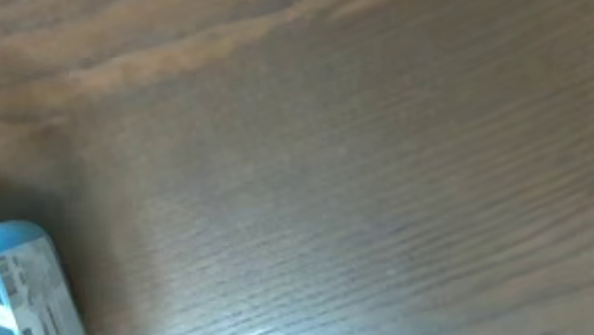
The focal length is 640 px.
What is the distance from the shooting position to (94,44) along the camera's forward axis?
1.055 feet

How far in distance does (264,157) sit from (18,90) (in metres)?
0.128

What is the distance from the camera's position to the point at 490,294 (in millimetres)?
313

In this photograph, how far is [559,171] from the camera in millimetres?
308

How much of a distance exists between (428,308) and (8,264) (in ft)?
0.630

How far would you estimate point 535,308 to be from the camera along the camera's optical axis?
0.311m

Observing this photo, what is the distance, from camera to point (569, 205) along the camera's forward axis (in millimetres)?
308

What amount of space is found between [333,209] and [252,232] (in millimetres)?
42

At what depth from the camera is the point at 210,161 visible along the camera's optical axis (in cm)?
32.0

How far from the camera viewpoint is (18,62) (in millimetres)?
325

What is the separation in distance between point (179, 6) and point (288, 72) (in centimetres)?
6.3

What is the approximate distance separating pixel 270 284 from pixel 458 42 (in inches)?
5.91

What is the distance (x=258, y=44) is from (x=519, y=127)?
134 millimetres

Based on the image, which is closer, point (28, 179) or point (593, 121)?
point (593, 121)

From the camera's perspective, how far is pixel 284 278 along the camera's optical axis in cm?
32.0

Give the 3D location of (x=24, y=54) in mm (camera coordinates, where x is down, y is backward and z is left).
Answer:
(-57, -324, 136)

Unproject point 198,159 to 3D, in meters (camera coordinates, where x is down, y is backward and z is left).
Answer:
(-0.004, -0.320, 0.048)

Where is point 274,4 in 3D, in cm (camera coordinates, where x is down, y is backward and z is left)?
(-8.0, -31.4, 1.1)

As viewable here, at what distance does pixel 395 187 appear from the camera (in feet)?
1.030
